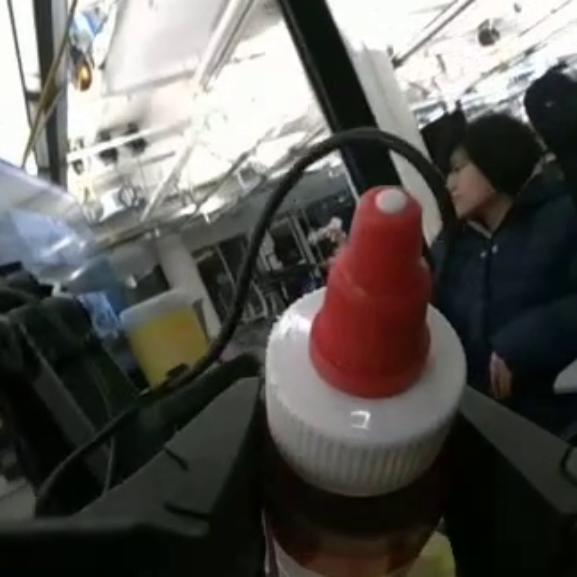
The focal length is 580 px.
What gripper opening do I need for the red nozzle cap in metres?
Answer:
0.013 m.
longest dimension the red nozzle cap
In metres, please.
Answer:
0.027 m.
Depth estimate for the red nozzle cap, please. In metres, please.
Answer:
0.071 m.
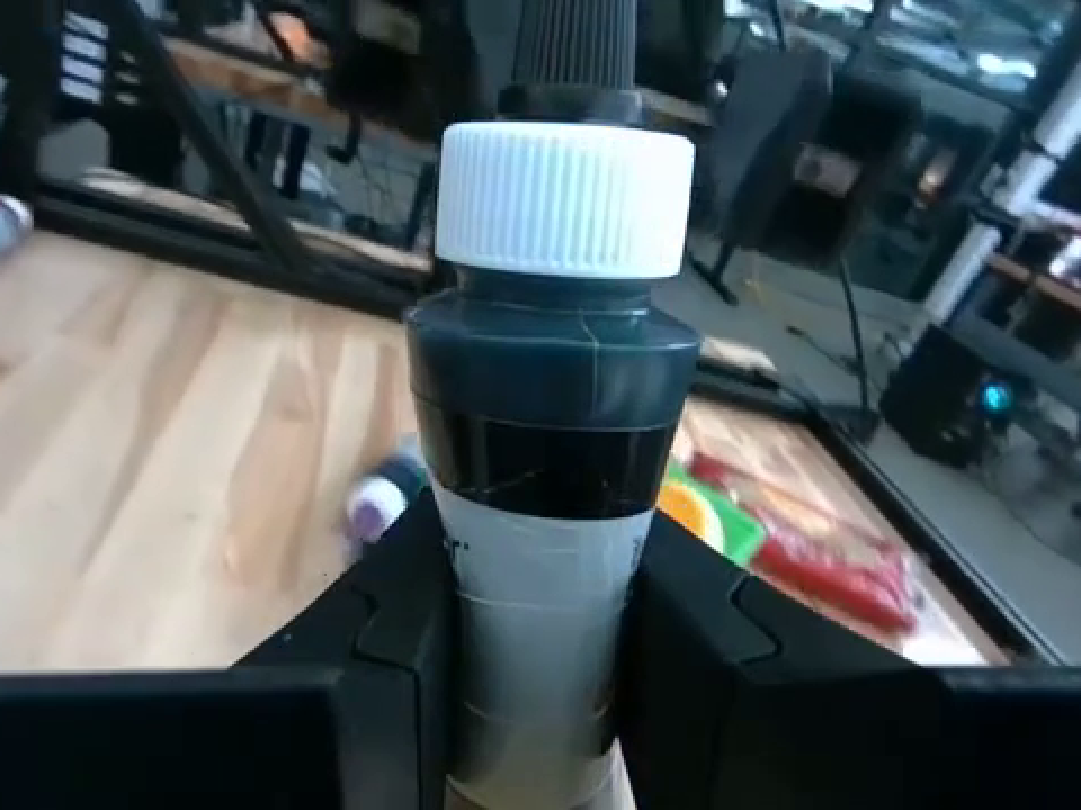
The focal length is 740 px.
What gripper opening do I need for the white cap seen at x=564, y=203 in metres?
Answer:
0.015 m.
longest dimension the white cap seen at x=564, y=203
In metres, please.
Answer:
0.027 m.
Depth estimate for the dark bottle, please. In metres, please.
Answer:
0.073 m.
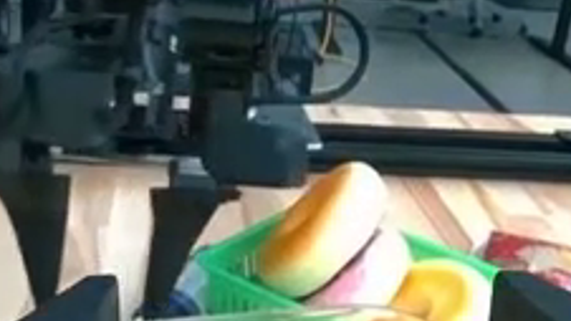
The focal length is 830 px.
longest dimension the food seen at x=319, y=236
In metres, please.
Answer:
0.082 m.
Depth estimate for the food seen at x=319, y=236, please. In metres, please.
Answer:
0.415 m.
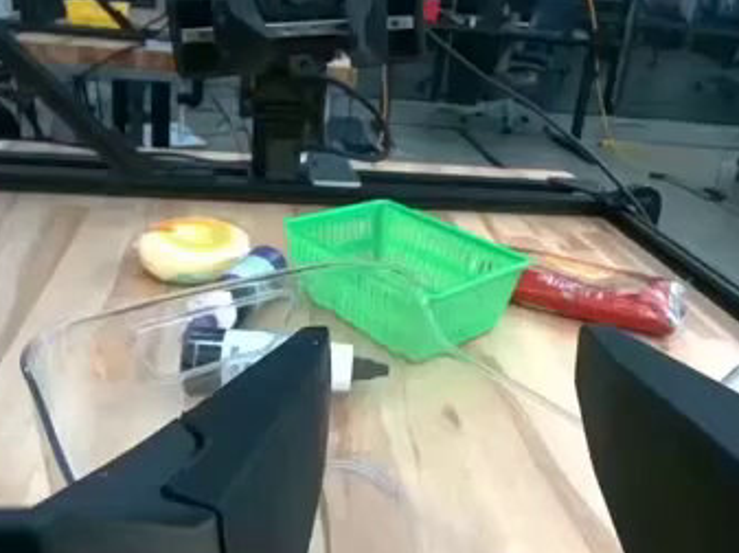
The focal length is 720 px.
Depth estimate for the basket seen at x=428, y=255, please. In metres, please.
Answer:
0.556 m.
